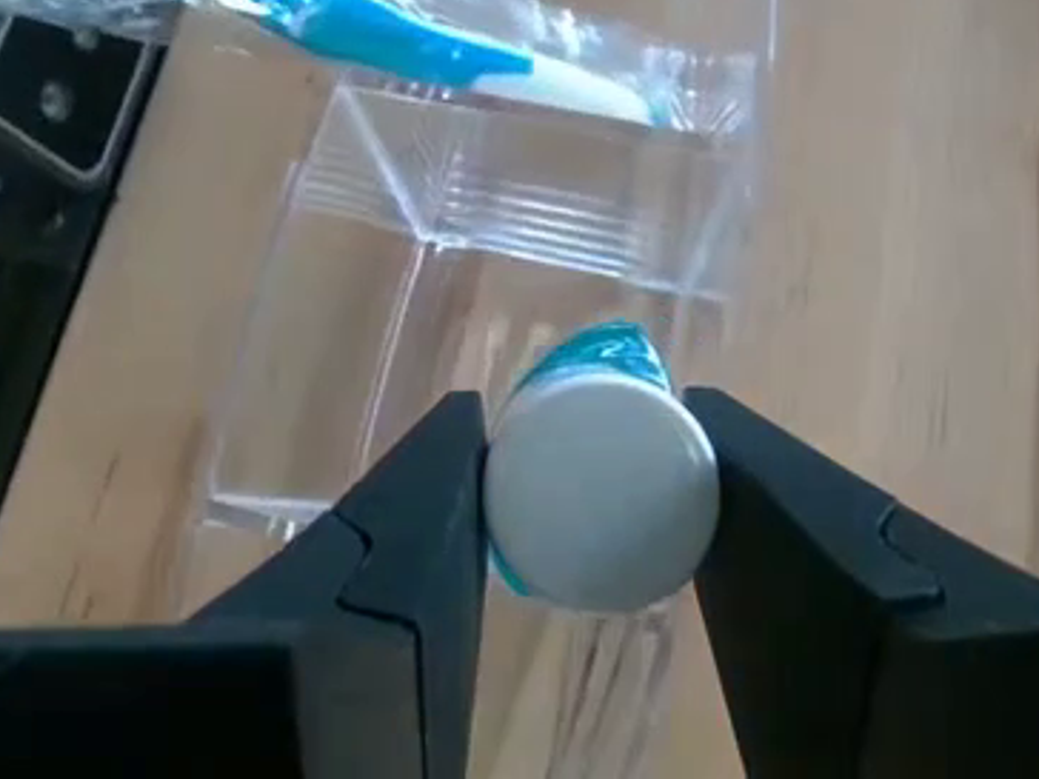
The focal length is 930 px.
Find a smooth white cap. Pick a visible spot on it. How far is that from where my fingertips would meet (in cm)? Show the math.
Where the fingertips would meet: pixel (597, 423), depth ≈ 10.9 cm
Smooth white cap: pixel (600, 492), depth ≈ 8.0 cm
Forward = object depth − fingertip depth = 8.0 − 10.9 = -2.9 cm
Right of the fingertips ≈ -0.2 cm
Down from the fingertips ≈ 0.1 cm
Distance = √(forward² + right² + down²) = √((-2.9)² + (-0.2)² + 0.1²) = 2.9 cm
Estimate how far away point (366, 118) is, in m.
0.228
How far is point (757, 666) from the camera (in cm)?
7.9
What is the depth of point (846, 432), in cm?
19.8
